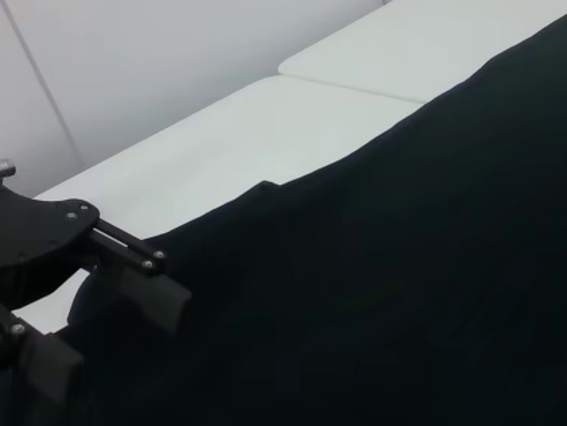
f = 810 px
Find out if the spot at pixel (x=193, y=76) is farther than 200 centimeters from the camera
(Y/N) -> N.
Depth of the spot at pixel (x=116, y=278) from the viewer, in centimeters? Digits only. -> 39.6
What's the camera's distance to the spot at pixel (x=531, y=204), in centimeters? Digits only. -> 47.3
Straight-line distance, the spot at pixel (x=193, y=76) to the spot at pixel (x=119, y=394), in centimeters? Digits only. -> 48.5
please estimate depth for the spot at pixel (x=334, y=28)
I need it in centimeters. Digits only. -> 94.4
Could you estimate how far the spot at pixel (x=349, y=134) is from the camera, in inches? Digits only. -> 26.0
